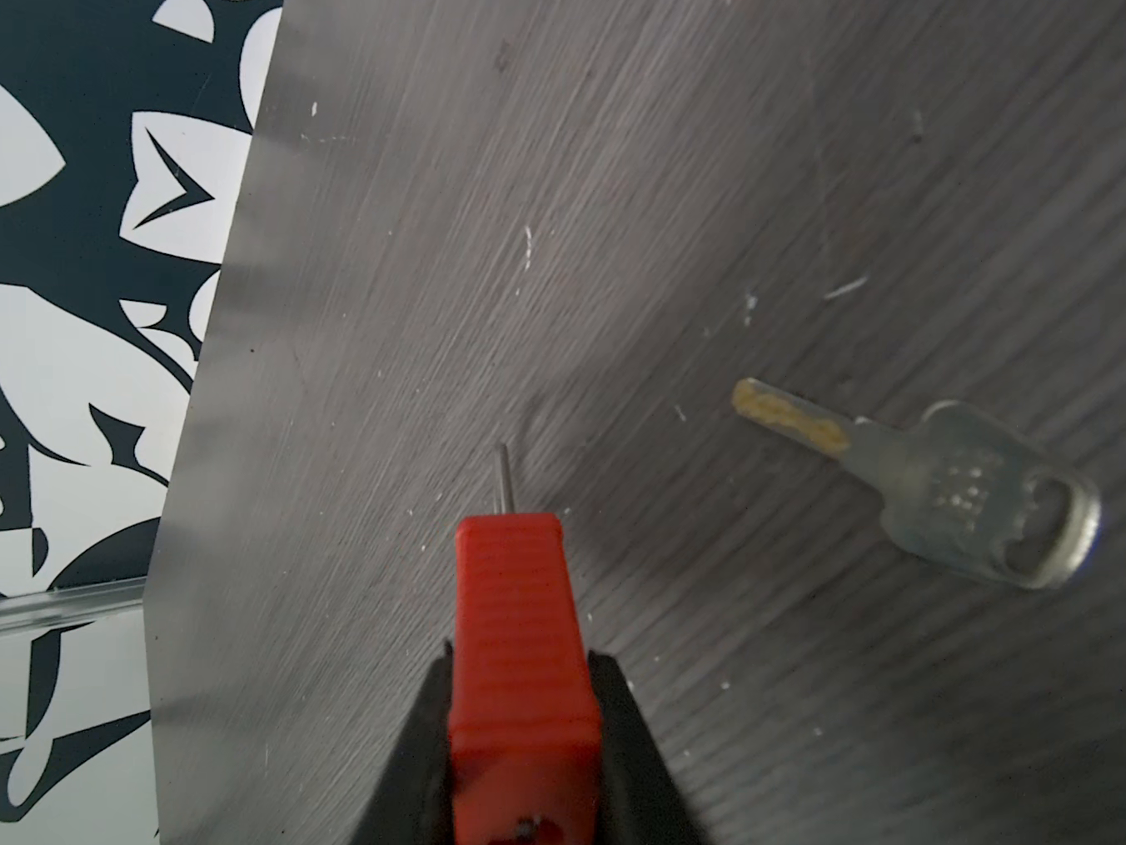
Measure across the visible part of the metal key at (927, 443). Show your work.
Physical size ≈ 2.1 cm
Edges: (881, 521), (953, 401)
Size in pixels = sqrt((953 - 881)^2 + (521 - 401)^2) = 140 px
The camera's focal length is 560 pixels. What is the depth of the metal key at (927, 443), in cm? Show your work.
Depth = focal length * physical size / size in pixels = 560 * 2.1 / 140 = 8.4 cm
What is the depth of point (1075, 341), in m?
0.077
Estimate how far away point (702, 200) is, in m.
0.123
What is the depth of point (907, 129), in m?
0.093
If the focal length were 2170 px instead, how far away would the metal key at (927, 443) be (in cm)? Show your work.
Depth = focal length * physical size / size in pixels = 2170 * 2.1 / 140 = 32.5 cm
